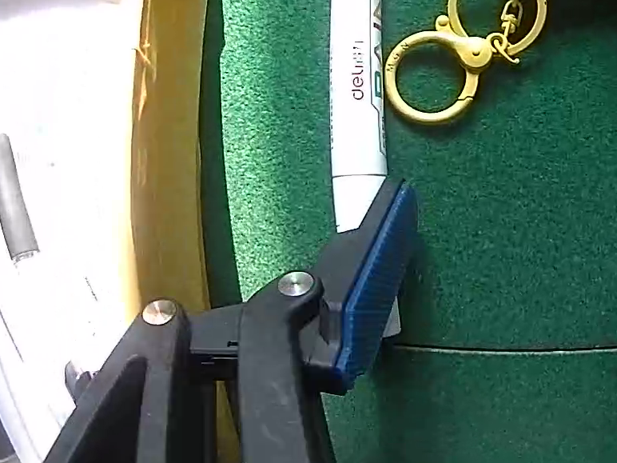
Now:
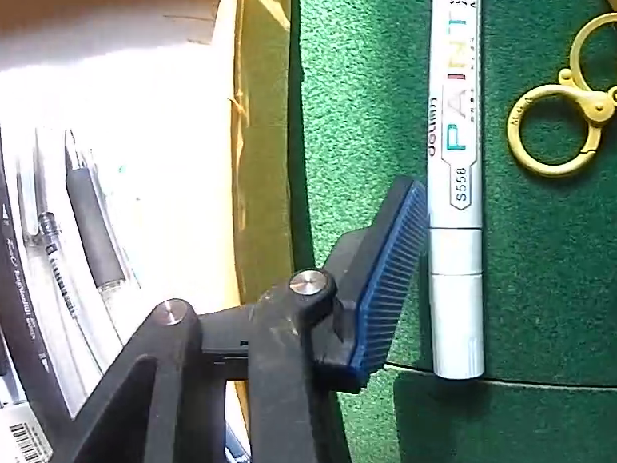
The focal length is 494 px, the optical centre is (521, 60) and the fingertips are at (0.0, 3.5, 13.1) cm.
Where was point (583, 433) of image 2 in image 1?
[479, 401]
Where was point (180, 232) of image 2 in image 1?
[81, 192]
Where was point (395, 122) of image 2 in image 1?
[273, 72]
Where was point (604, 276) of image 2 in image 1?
[488, 230]
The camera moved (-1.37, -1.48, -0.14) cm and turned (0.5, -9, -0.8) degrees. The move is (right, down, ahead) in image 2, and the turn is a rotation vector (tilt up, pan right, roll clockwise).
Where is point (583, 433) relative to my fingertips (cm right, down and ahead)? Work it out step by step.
Match in image 1: (479, 401)
Lens distortion: too large to triangulate
Estimated depth ≈ 11.9 cm
Right of the camera ≈ 1.9 cm
Down from the camera ≈ 11.4 cm
Offset = (right, down, depth) − fingertips = (1.9, 11.4, 11.9) − (0.0, 3.5, 13.1) = (1.9, 7.9, -1.2) cm
Between the fingers? no
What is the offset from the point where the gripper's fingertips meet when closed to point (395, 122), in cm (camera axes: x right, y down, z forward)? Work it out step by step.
Match in image 1: (273, 72)
Lens distortion: noticeable, but triangulation still works here
Corrected for the turn = (273, 72) rotated by (-0.5, 9, 0.8) degrees = (364, 73)
Shift in y = 73 − 122 = -49 px
Pixels from centre = 73 − 60 = 13 px
Depth = (focal length × move down − pixels from centre × move ahead) ÷ shift = (494 × (-1.48) − 13 × (-0.14)) ÷ (-49) = (-731.12 − (-1.82)) ÷ (-49) = -729.3 ÷ (-49) = 14.9 cm
Right of the camera = (x − centre x) × depth ÷ focal length = (395 − 521) × 14.9 ÷ 494 = -3.8 cm
Down from the camera = (y − centre y) × depth ÷ focal length = (122 − 60) × 14.9 ÷ 494 = 1.9 cm
Offset = (right, down, depth) − fingertips = (-3.8, 1.9, 14.9) − (0.0, 3.5, 13.1) = (-3.8, -1.6, 1.8) cm
Between the fingers? no
